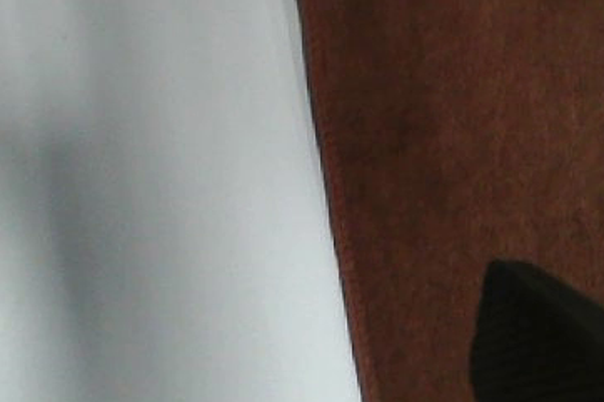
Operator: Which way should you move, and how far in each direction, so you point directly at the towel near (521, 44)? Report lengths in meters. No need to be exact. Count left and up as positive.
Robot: -0.10, 0.01
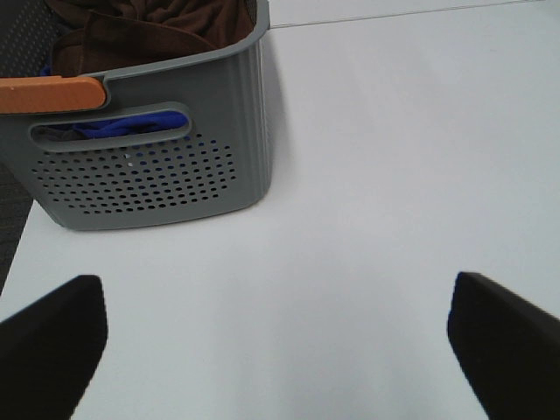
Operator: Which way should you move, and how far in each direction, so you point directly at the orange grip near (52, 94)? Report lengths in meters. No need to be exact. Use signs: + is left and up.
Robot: 0.15, 0.03
